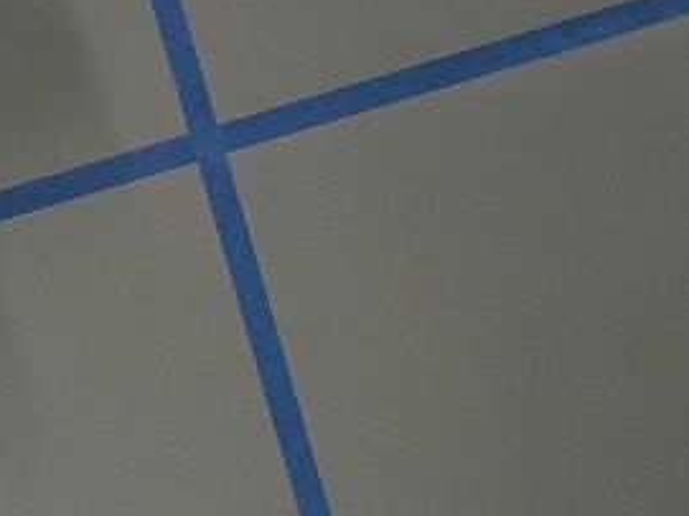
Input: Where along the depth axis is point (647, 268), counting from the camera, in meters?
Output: I'd estimate 0.395 meters.
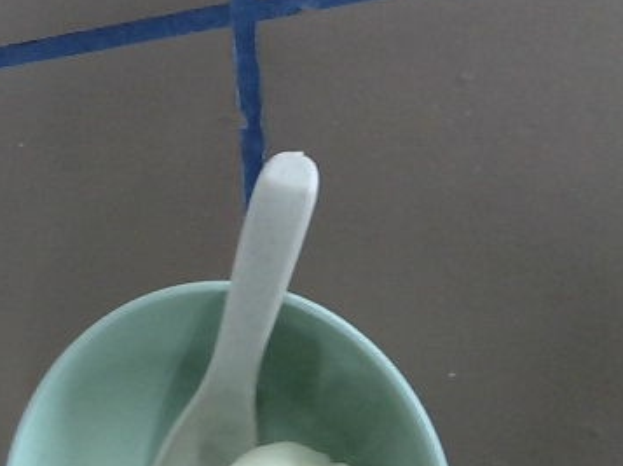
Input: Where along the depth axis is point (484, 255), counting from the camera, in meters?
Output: I'd estimate 0.286 meters.
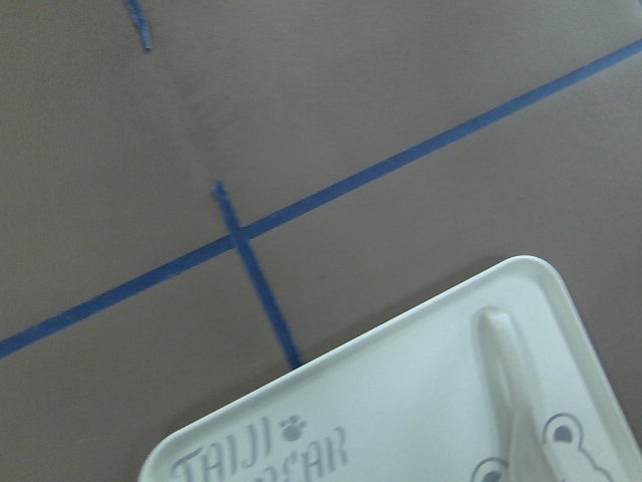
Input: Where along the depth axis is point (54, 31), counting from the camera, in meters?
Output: I'd estimate 0.312 meters.
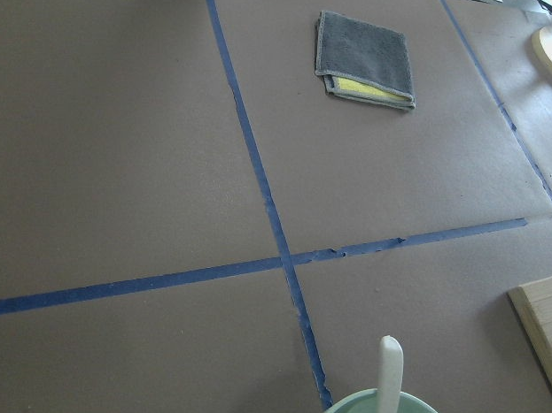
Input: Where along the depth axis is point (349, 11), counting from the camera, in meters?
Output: I'd estimate 0.559 meters.
